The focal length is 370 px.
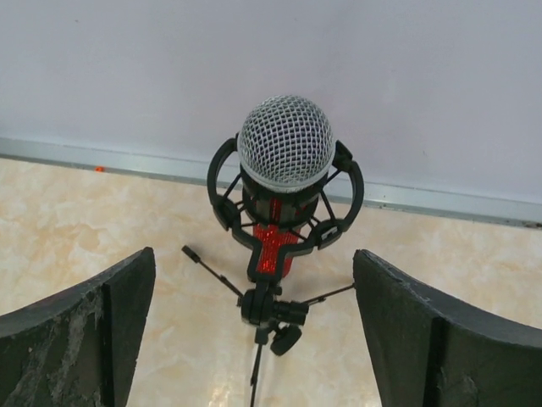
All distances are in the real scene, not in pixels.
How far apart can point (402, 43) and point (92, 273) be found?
1.194 feet

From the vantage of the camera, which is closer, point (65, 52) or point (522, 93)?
point (522, 93)

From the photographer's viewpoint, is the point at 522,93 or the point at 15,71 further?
the point at 15,71

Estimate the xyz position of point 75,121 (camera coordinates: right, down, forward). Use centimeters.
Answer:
(-22.2, -9.3, 40.9)

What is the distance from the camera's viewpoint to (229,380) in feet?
1.153

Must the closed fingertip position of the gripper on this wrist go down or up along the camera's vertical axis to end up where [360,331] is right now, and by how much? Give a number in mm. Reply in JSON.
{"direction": "down", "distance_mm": 105}

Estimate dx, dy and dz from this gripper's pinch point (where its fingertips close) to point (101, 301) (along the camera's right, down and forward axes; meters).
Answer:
(-0.039, 0.005, -0.052)

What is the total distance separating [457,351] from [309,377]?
12.30 inches

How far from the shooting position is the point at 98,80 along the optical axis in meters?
0.330

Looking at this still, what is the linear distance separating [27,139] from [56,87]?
0.514 feet

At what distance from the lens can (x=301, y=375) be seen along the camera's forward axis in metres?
0.352

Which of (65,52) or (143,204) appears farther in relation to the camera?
(143,204)

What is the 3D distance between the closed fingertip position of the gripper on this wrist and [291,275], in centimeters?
24.3

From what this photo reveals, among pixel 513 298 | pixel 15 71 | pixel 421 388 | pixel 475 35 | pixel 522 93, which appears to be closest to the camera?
pixel 421 388

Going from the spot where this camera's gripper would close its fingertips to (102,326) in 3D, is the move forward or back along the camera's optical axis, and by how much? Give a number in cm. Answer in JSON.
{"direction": "back", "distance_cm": 5.2}

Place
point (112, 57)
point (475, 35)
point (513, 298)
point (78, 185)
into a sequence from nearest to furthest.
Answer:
point (475, 35), point (112, 57), point (513, 298), point (78, 185)

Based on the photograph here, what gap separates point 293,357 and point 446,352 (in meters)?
0.307

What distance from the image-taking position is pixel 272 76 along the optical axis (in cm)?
29.3

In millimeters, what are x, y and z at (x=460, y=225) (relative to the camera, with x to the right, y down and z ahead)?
(205, 24, 399)

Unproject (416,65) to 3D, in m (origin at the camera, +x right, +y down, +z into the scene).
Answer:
(0.102, -0.097, 0.258)

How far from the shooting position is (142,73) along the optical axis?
31.2 cm

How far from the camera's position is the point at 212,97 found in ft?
1.087

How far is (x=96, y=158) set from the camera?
0.450 meters

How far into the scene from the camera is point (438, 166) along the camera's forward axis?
15.13 inches

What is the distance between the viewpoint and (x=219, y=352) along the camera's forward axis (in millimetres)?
360

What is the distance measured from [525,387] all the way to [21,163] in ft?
1.704

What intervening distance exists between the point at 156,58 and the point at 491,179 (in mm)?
354
